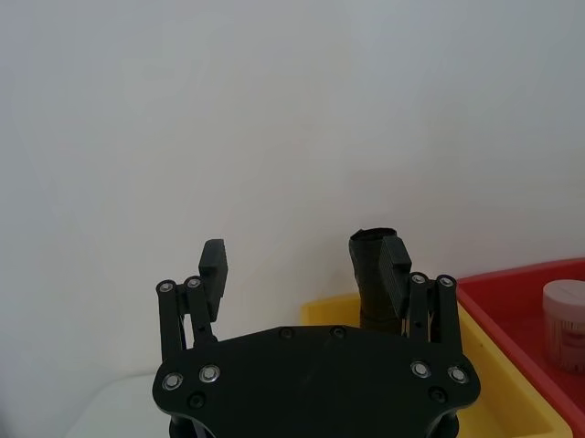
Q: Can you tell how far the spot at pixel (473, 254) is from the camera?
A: Roughly 44.3 centimeters
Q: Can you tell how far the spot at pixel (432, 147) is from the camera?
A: Roughly 41.6 centimeters
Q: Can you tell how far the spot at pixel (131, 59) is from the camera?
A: Roughly 37.4 centimeters
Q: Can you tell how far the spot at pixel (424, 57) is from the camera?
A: Roughly 39.4 centimeters
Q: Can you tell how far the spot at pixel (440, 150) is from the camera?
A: Roughly 41.7 centimeters
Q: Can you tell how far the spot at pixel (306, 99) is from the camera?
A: Roughly 39.4 centimeters
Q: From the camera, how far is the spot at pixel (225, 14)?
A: Roughly 36.9 centimeters
